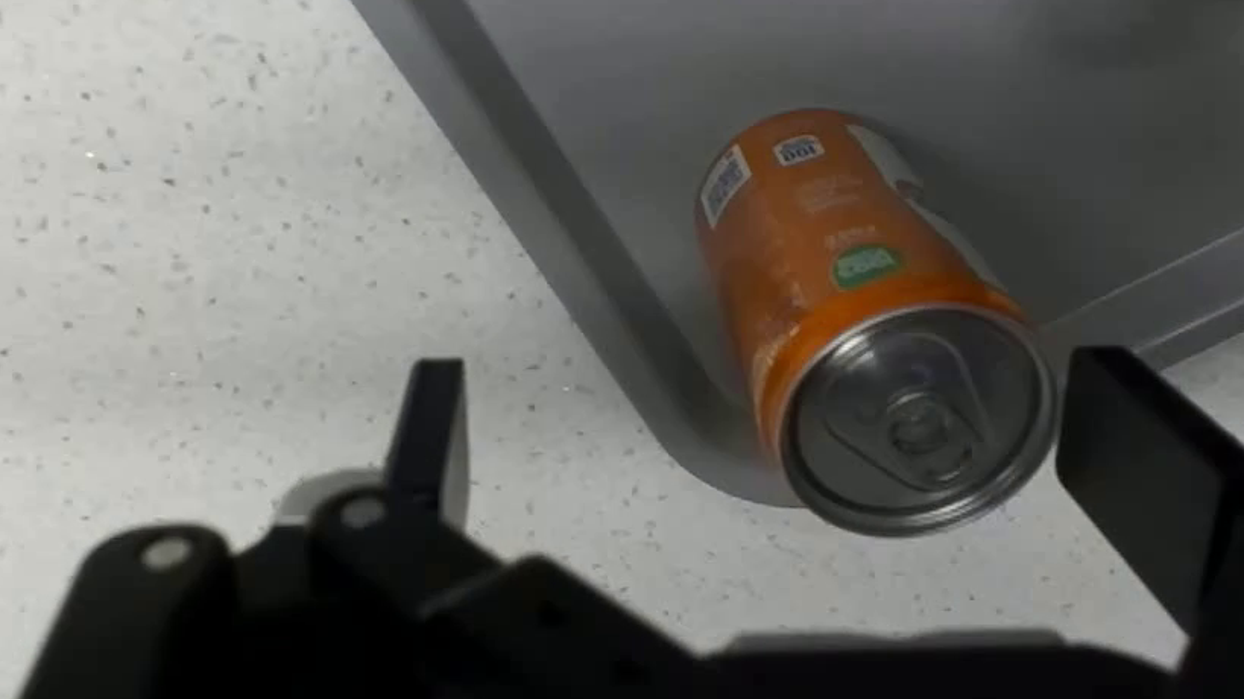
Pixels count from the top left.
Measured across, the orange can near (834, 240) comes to 5 centimeters.
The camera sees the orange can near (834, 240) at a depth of 22 centimeters.
